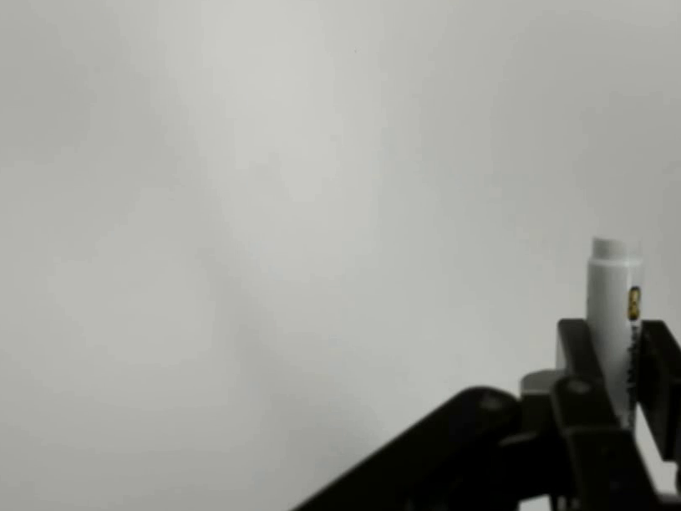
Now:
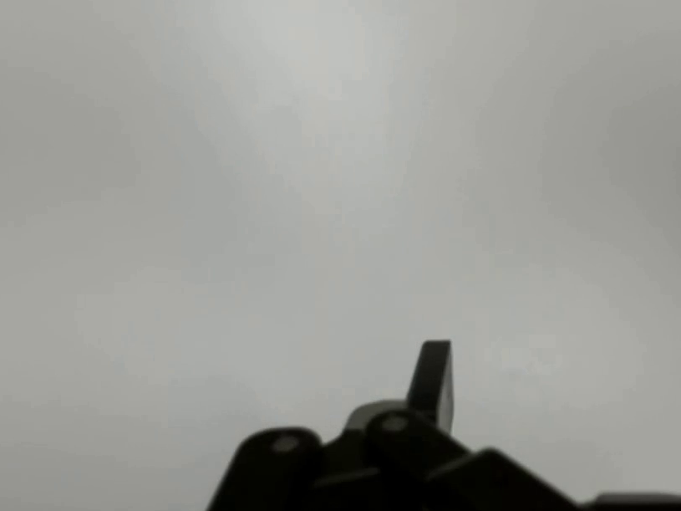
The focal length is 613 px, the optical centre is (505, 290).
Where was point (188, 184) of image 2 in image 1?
[144, 246]
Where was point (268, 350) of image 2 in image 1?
[221, 449]
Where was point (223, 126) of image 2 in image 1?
[191, 183]
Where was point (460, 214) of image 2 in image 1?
[447, 302]
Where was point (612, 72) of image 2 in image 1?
[611, 161]
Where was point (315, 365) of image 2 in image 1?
[274, 468]
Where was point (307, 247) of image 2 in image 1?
[276, 328]
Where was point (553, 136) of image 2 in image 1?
[549, 224]
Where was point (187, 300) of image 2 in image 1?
[129, 384]
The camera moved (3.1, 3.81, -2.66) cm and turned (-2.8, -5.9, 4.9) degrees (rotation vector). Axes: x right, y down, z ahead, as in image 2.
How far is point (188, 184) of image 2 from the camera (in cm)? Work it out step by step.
In image 1: (144, 246)
Lens distortion: small
Corrected for the turn = (144, 246) rotated by (2.8, 5.9, -4.9) degrees = (220, 246)
Disparity in y = 246 − 184 = 62 px
Pixels from centre = 246 − 290 = -44 px
Depth = (focal length × move down − pixels from centre × move ahead) / disparity = (613 × 3.81 − (-44) × (-2.66)) / 62 = (2335.53 − 117.04) / 62 = 2218.49 / 62 = 35.8 cm
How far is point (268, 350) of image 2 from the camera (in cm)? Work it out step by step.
In image 1: (221, 449)
Lens distortion: small
Corrected for the turn = (221, 449) rotated by (2.8, 5.9, -4.9) degrees = (310, 432)
Disparity in y = 432 − 350 = 82 px
Pixels from centre = 432 − 290 = 142 px
Depth = (focal length × move down − pixels from centre × move ahead) / disparity = (613 × 3.81 − 142 × (-2.66)) / 82 = (2335.53 − (-377.72)) / 82 = 2713.25 / 82 = 33.1 cm
